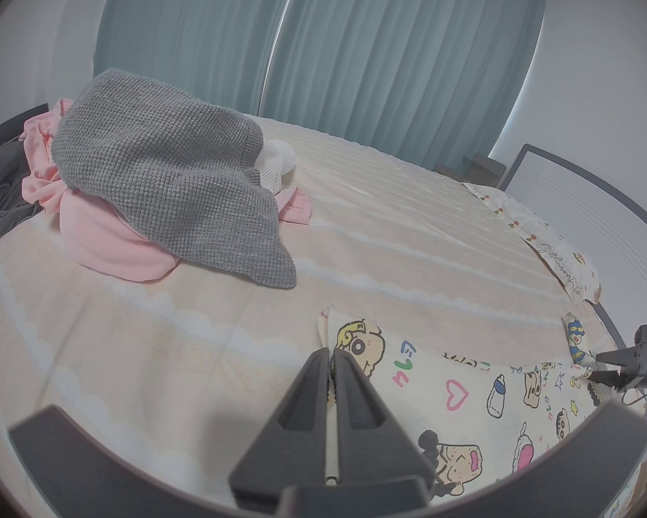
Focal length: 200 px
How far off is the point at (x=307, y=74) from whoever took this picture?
0.888 m.
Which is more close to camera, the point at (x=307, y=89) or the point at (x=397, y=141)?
The point at (x=307, y=89).
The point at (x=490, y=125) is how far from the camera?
1.008 m.
